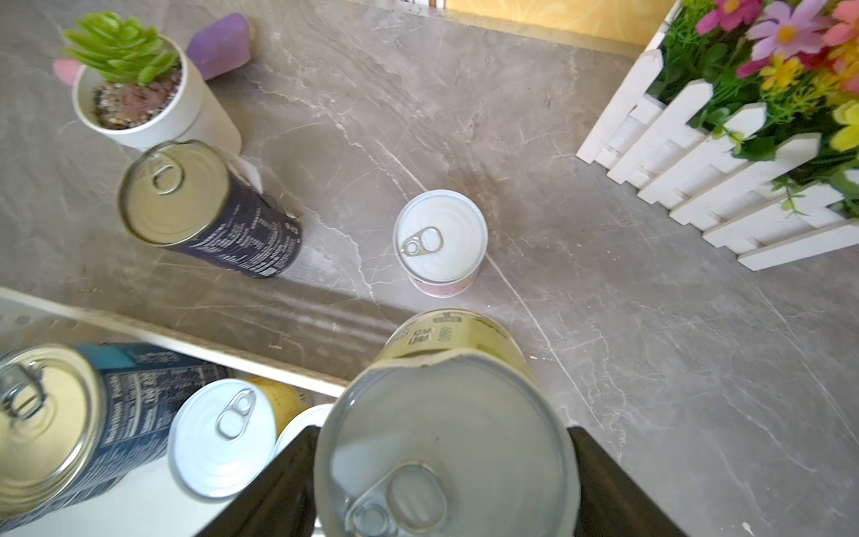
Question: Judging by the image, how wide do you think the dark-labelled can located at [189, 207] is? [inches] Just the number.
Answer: 2.7

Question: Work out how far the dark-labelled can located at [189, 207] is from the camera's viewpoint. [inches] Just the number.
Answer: 8.0

